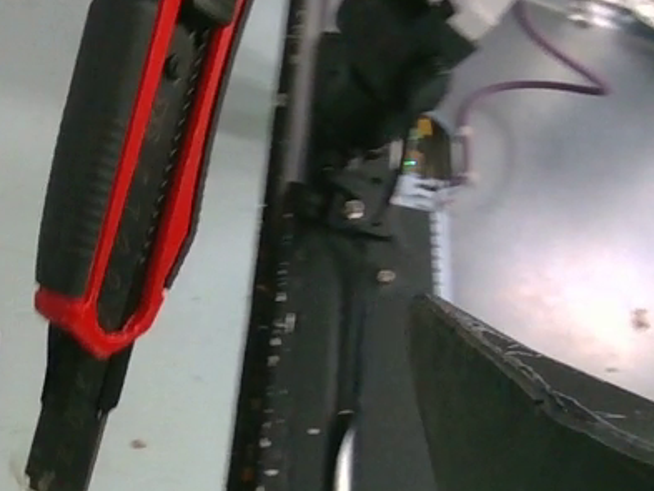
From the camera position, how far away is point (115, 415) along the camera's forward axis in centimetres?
41.0

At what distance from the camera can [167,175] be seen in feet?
0.450

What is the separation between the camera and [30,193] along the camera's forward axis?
45.5 cm

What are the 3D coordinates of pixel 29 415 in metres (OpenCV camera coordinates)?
(-0.170, 0.097, 0.388)

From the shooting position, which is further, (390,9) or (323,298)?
(323,298)

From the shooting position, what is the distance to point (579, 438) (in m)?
0.085

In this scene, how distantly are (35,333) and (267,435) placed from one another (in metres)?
0.154

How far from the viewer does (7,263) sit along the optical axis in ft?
1.396

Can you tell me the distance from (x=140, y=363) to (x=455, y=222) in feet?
0.923

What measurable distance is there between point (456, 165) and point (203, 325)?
0.898 ft

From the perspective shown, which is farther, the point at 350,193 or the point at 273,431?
the point at 350,193

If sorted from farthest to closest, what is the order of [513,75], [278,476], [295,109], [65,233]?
[513,75] > [295,109] > [278,476] > [65,233]

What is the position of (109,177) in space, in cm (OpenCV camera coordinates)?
(-3.9, -1.2, 12.3)

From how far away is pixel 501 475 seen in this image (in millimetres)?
106

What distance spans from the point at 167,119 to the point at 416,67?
357 millimetres

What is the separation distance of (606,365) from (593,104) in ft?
0.926

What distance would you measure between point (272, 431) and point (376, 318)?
11.4 centimetres

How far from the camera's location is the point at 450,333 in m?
0.125

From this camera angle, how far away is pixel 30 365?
40.2cm

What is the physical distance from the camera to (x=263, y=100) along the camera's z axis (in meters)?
0.580

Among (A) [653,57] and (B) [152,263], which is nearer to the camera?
(B) [152,263]

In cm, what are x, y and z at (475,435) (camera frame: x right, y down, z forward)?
(2.2, 2.9, 11.4)

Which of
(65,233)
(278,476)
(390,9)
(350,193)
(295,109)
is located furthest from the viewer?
(295,109)
